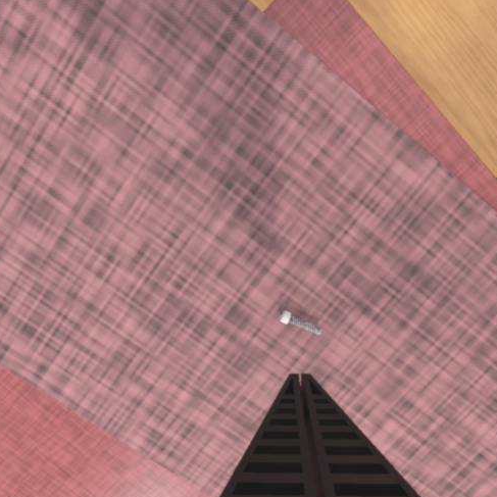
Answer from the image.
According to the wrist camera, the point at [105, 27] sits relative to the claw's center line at 19 centimetres up.
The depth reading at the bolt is 17 centimetres.
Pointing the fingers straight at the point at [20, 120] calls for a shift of 17 centimetres to the left and 14 centimetres up.
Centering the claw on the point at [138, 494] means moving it 12 centimetres to the left and 13 centimetres down.
